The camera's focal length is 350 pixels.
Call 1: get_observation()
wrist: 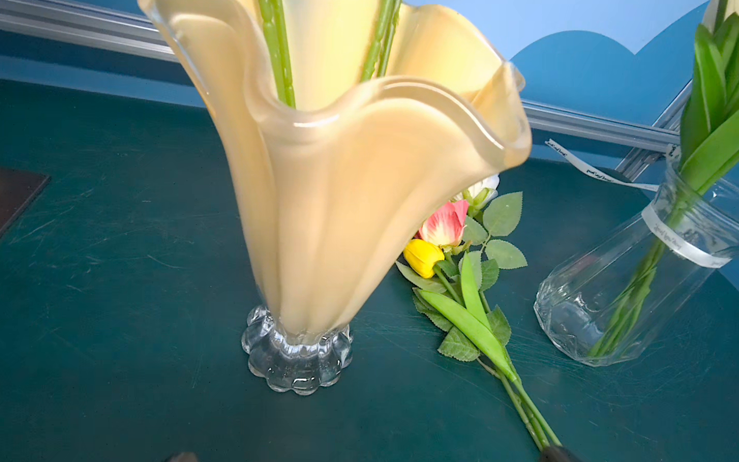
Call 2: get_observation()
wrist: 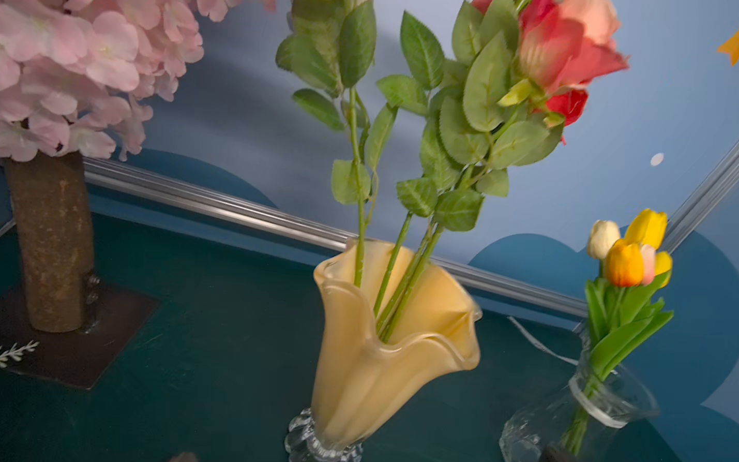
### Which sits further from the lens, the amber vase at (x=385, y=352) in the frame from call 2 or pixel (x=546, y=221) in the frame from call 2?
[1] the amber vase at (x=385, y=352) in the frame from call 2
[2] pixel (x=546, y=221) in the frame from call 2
2

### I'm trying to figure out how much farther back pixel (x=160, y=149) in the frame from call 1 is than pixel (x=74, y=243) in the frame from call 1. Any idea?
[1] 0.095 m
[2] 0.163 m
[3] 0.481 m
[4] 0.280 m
1

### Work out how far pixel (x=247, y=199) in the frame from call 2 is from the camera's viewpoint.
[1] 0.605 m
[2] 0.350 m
1

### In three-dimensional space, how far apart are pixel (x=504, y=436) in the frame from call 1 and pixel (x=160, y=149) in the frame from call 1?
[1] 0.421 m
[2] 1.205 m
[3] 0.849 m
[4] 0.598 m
1

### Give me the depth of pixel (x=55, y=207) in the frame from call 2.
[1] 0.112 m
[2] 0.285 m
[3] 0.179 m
2

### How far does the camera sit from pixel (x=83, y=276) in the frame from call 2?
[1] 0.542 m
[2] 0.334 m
2

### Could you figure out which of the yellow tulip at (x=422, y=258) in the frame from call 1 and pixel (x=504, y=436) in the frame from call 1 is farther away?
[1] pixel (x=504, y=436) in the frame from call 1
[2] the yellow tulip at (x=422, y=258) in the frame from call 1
2

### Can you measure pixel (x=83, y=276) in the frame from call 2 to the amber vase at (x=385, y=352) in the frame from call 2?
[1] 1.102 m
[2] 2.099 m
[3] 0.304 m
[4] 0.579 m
3

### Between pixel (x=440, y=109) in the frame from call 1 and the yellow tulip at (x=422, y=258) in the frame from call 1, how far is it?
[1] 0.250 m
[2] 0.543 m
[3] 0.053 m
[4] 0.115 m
1

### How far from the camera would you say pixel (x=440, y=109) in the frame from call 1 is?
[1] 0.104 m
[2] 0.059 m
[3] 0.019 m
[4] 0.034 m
1

